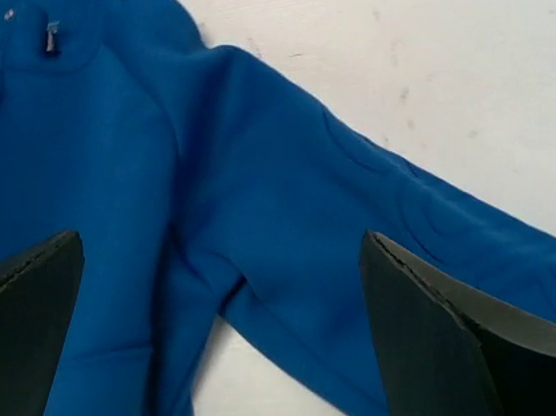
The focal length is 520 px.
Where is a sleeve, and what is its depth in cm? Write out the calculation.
Pixel: (281, 188)
Endpoints: (279, 365), (404, 160)
Size in pixels = √((404 − 279)² + (365 − 160)²) = 240 px
Physical size ≈ 16.7 cm
Depth = focal length × physical size / size in pixels = 520 × 16.7 / 240 = 36.2 cm
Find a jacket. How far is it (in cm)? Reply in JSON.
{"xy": [60, 100], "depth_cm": 44.6}
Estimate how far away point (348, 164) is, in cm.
37.3
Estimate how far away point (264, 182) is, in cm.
38.0
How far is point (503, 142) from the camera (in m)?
0.38
